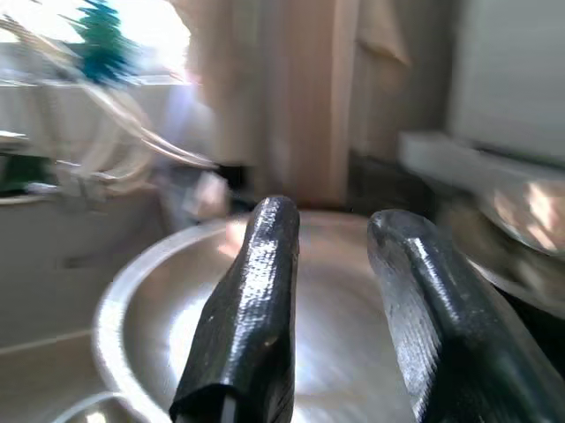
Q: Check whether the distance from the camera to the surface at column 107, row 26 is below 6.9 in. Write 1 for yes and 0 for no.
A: 0
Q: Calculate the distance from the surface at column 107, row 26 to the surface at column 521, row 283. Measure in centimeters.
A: 41.0
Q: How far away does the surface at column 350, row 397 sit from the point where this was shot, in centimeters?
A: 15.5
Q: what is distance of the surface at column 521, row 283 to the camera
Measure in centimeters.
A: 21.9
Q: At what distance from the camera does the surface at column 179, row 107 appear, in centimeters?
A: 49.5
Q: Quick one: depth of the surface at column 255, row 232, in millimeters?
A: 76
